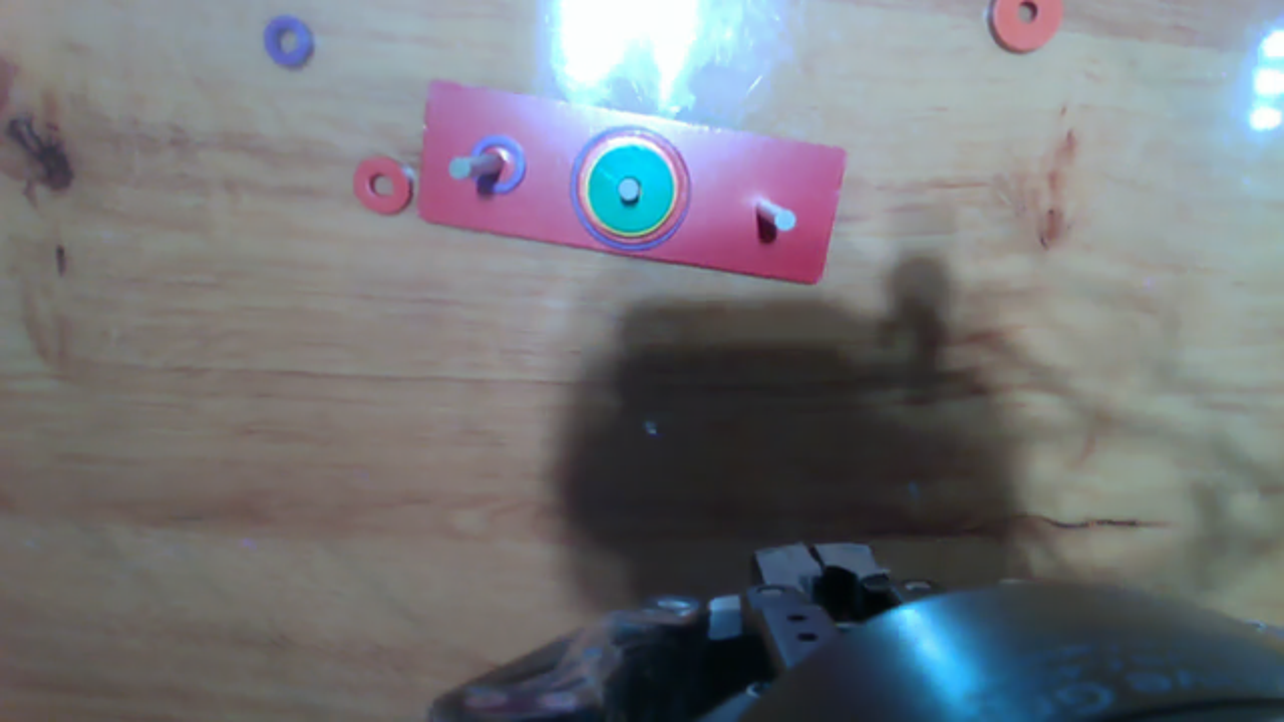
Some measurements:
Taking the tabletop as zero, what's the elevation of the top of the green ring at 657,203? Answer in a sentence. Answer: Measured up from the tabletop, the highest point of the green ring at 657,203 is at 4.7 centimetres.
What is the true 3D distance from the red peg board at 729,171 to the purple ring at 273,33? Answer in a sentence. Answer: Measured point to point, the red peg board at 729,171 and the purple ring at 273,33 are 20.1 centimetres apart.
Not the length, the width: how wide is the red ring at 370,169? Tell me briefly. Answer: The red ring at 370,169 measures 2.5 centimetres across.
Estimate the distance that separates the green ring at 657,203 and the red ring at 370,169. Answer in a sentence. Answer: A string stretched from the green ring at 657,203 to the red ring at 370,169 would measure 13.2 centimetres.
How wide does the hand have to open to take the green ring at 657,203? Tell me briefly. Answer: Width-wise, the green ring at 657,203 comes in at 3.4 centimetres.
